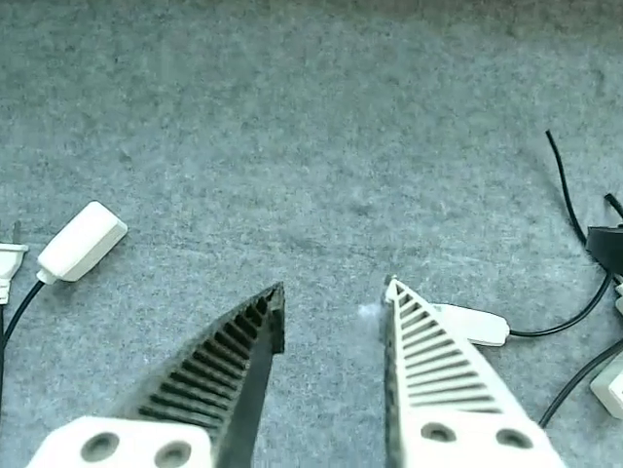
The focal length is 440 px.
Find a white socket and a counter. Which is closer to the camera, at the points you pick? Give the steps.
White socket: pixel (83, 241), depth ≈ 25.9 cm
Counter: pixel (321, 117), depth ≈ 32.6 cm
Depths: 25.9 < 32.6
Closer: white socket
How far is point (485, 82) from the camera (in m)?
0.351
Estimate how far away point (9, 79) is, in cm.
30.1
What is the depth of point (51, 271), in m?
0.256
